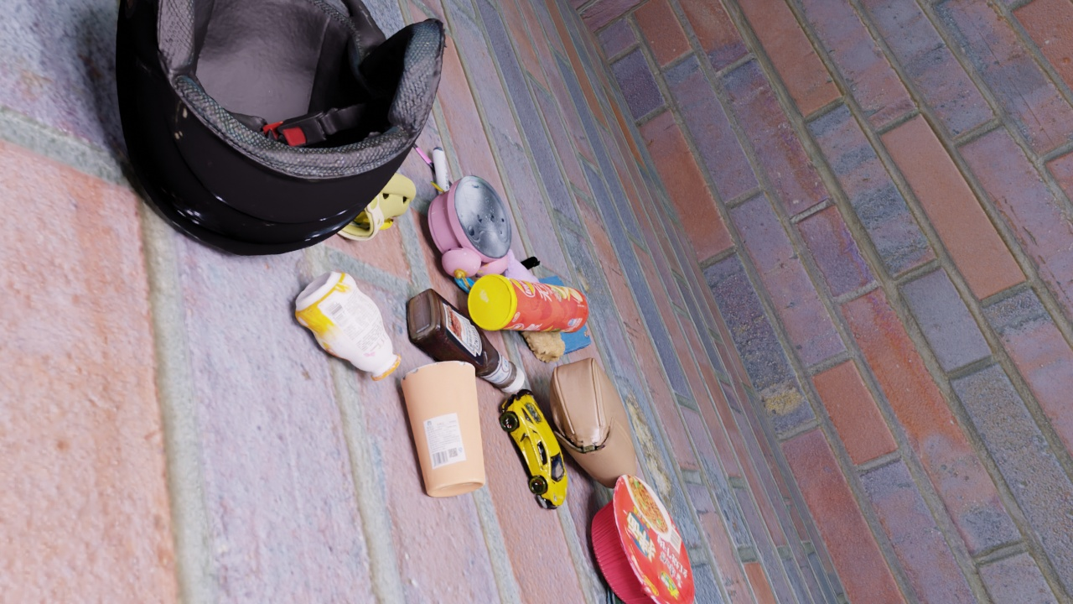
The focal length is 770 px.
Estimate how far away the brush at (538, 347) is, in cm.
111.8
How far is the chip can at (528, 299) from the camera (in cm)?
105.4
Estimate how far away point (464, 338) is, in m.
0.92
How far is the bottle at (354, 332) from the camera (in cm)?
72.3
